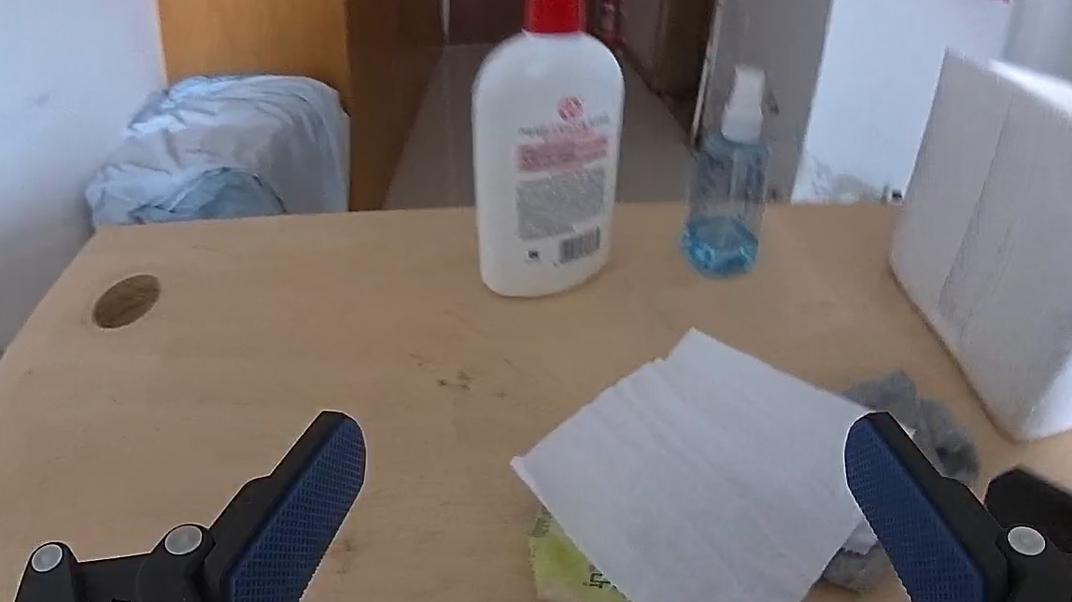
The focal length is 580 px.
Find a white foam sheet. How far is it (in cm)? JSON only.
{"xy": [698, 490], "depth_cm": 19.9}
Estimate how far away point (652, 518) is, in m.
0.190
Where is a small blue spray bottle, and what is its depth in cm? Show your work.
Pixel: (730, 187)
Edges: (695, 166), (766, 177)
Size in pixels = sqrt((766 - 695)**2 + (177 - 166)**2) = 72 px
Actual size ~ 4.3 cm
Distance = focal length * actual size / size in pixels = 580 * 4.3 / 72 = 34.6 cm
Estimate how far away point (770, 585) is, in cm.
16.7
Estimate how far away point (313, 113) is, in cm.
123.0
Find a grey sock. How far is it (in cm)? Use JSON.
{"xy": [925, 422], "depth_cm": 23.1}
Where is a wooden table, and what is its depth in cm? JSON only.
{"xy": [245, 346], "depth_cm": 27.0}
